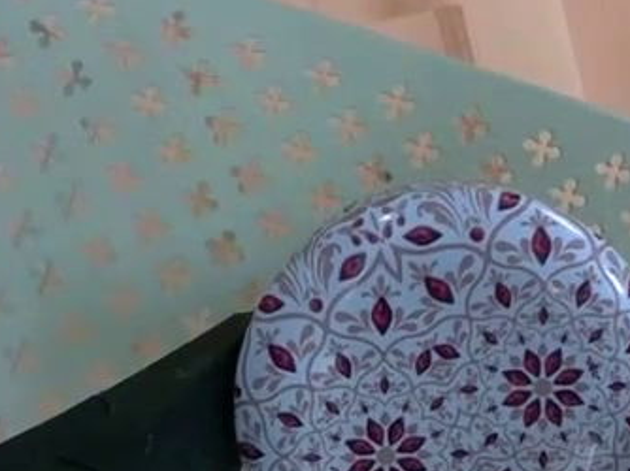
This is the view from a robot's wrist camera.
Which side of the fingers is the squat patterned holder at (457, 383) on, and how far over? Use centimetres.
Left by 0.3cm
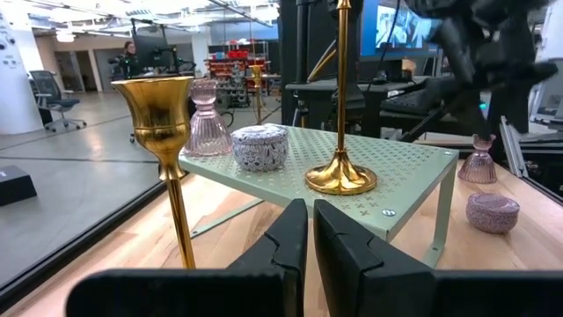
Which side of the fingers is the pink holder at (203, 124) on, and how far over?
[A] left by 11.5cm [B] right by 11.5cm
A
